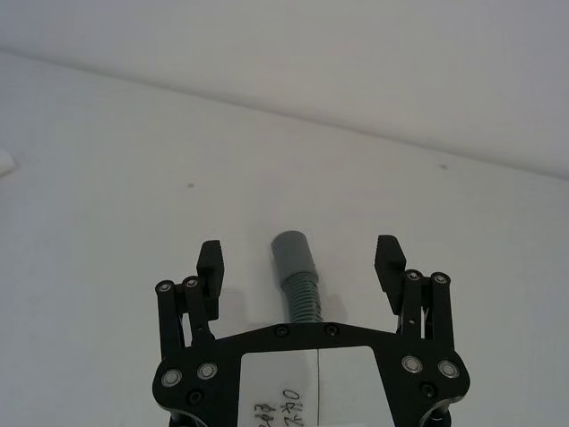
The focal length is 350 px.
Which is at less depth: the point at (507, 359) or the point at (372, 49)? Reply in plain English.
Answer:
Of the two, the point at (507, 359) and the point at (372, 49), the one nearest the camera is the point at (507, 359).
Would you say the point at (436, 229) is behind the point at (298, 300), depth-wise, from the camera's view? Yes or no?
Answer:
Yes
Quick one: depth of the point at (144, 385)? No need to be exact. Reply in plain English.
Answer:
The estimated depth of the point at (144, 385) from the camera is 212 millimeters.
